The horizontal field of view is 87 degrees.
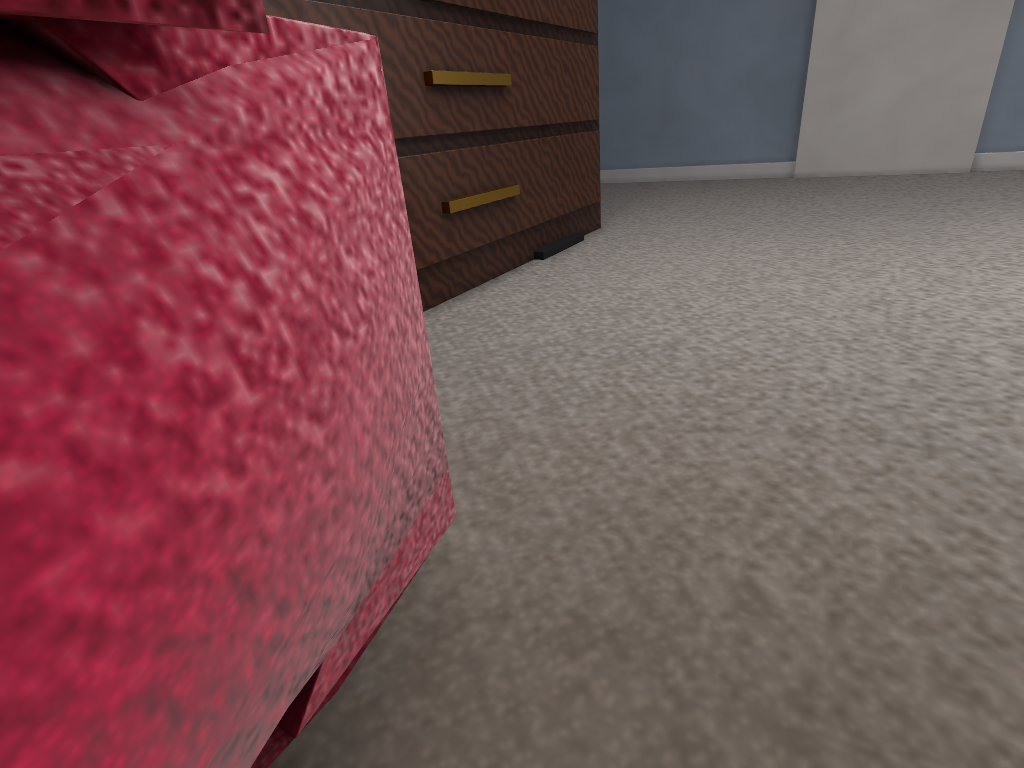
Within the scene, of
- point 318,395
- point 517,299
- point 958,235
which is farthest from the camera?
point 958,235

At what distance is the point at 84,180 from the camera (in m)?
0.199

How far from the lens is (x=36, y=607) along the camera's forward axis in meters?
0.138

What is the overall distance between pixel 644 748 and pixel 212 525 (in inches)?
14.67

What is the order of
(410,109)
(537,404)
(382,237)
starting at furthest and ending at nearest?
(410,109)
(537,404)
(382,237)

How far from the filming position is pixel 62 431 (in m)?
0.157

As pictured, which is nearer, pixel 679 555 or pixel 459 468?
pixel 679 555

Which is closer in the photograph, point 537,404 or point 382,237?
point 382,237

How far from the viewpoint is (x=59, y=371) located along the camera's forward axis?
0.162 m

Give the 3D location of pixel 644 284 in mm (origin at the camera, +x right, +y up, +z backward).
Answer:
(374, 281, -1515)

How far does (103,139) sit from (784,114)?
3919mm

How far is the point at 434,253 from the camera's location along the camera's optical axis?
56.32 inches

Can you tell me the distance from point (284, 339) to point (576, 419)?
0.652 meters

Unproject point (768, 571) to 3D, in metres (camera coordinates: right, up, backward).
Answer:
(0.262, -0.191, -0.547)

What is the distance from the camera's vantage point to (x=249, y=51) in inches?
11.75

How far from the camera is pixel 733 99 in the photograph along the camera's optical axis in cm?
341.1

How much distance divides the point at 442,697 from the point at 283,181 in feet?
1.362

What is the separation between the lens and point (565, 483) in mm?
710

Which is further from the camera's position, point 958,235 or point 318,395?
point 958,235

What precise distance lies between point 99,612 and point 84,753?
35mm

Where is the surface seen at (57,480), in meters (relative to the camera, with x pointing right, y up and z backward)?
(-0.128, -0.027, -0.151)

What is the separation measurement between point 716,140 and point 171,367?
4008mm

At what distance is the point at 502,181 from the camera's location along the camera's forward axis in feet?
5.389
